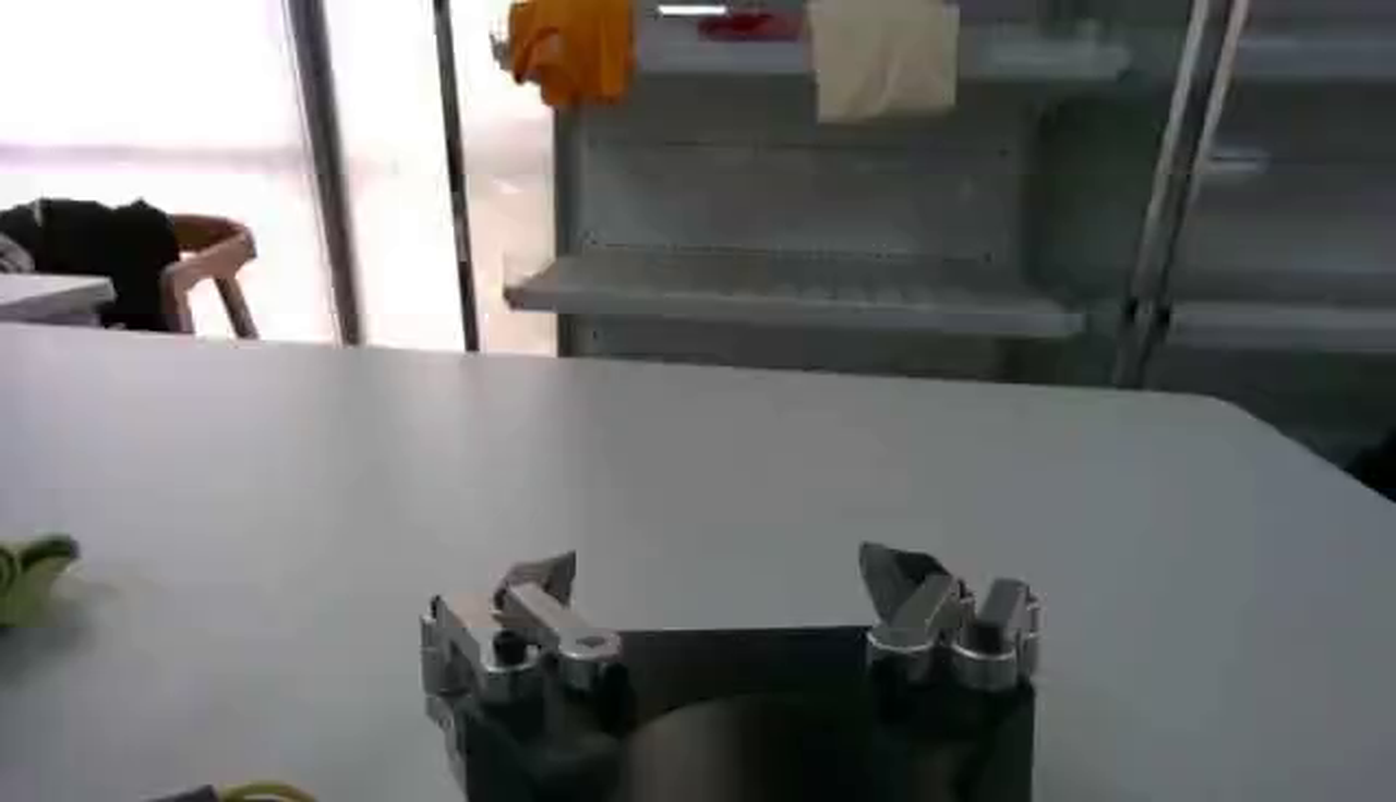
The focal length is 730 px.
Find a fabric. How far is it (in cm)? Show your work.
Position in the image: (884, 42)
Opposite edges: (814, 61), (956, 61)
Apparent span = 956 - 814 = 142 px
Physical span ~ 19.2 cm
Depth = focal length * physical span / apparent span = 730 * 19.2 / 142 = 98.7 cm
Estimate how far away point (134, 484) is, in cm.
39.9
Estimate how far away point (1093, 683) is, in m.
0.269
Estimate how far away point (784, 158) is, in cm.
139.1
